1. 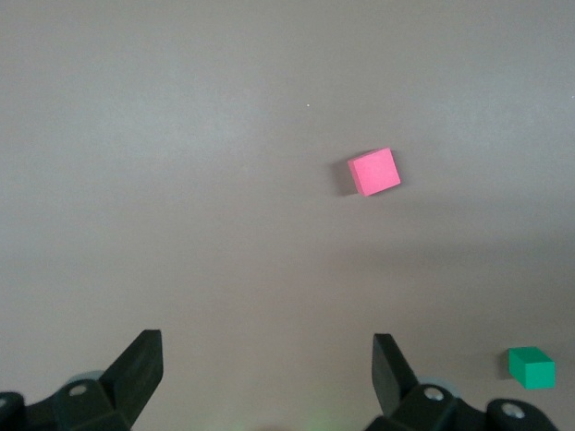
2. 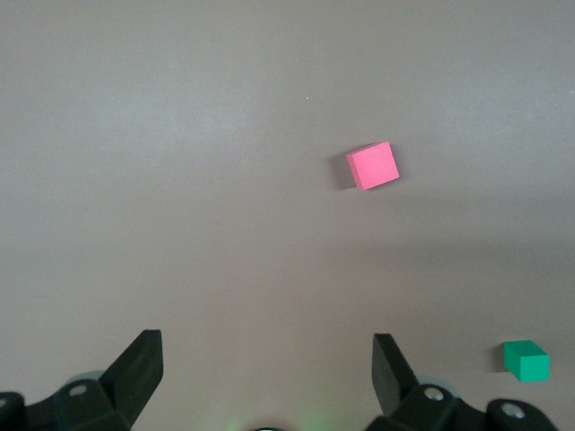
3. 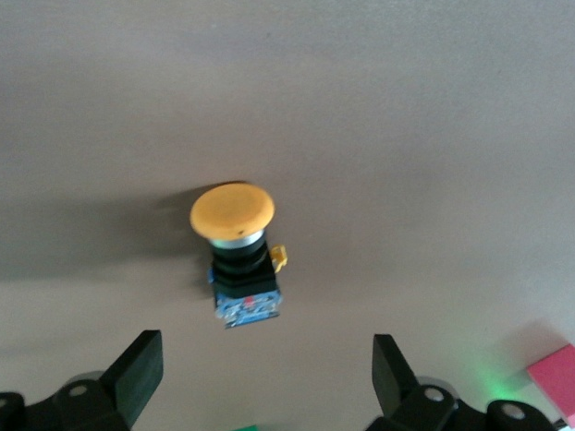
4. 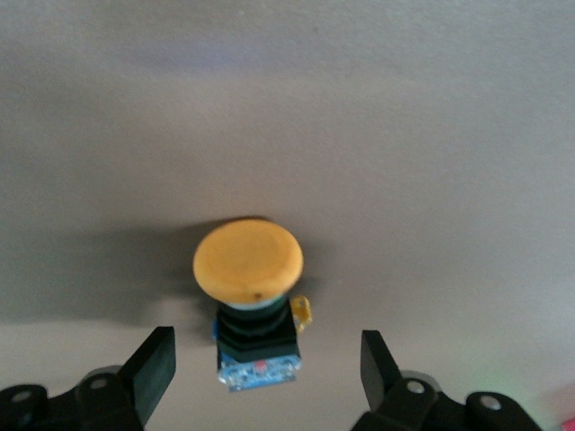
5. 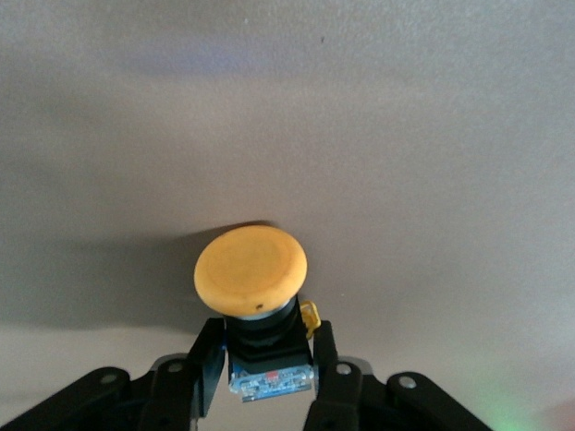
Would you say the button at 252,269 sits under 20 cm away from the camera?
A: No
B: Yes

B

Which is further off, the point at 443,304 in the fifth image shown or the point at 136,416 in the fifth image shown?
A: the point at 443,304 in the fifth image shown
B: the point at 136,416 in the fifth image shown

A

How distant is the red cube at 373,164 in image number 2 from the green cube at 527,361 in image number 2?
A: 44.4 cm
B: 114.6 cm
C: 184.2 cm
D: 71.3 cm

A

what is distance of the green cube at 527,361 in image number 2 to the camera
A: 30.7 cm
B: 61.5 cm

B

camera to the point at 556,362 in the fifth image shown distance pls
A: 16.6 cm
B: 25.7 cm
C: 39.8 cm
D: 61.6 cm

B

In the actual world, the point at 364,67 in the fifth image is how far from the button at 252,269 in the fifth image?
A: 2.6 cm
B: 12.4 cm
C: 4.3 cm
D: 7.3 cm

D

